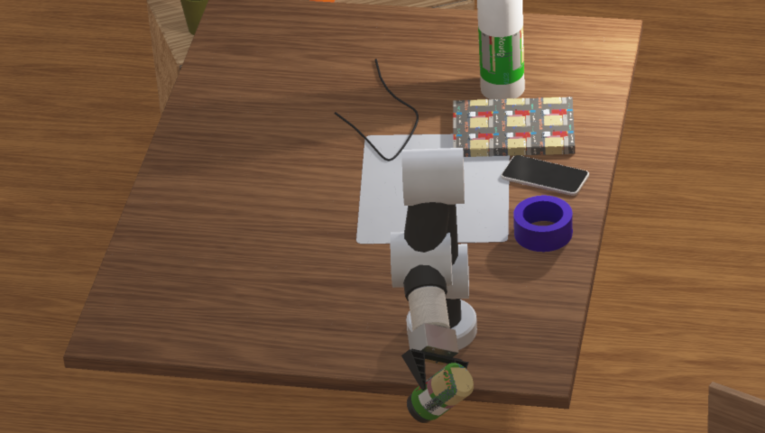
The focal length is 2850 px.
(1) If you stretched a string from the phone near (545, 175) straight to the roll of tape near (546, 234), how long would it be (m)? Roughly is fine.
Solution: 0.2 meters
(2) For a 0.085 meters opening, is the roll of tape narrow enough?
Solution: No
(3) How far off is the phone from whoever took this picture (m)? Roughly is fine.
Solution: 5.5 meters
(4) Find the distance between the roll of tape and the camera. Answer in m. Roughly is fine.
Solution: 5.3 meters
